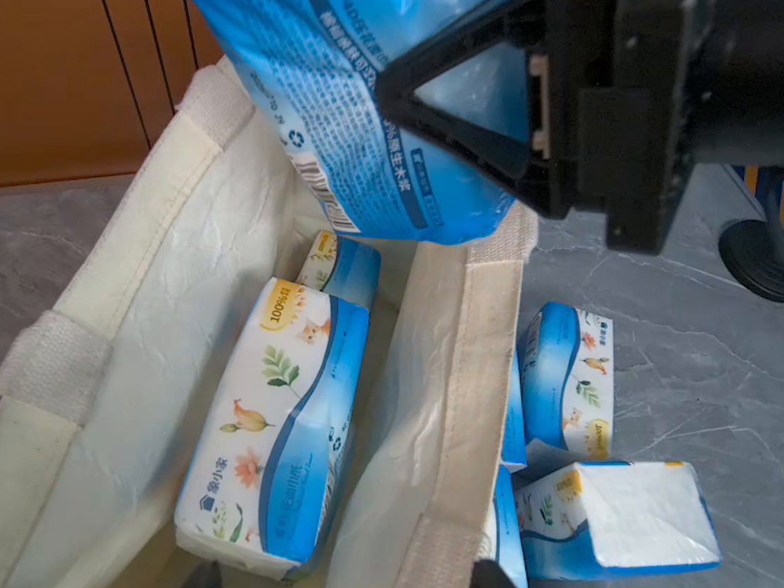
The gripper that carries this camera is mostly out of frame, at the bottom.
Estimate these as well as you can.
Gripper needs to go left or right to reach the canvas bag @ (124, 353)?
From what I can see, left.

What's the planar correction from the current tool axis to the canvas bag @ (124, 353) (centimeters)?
Go 10.7 centimeters left and 2.9 centimeters down.

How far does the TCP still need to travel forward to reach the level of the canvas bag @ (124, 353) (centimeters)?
Estimated 13.2 centimeters.

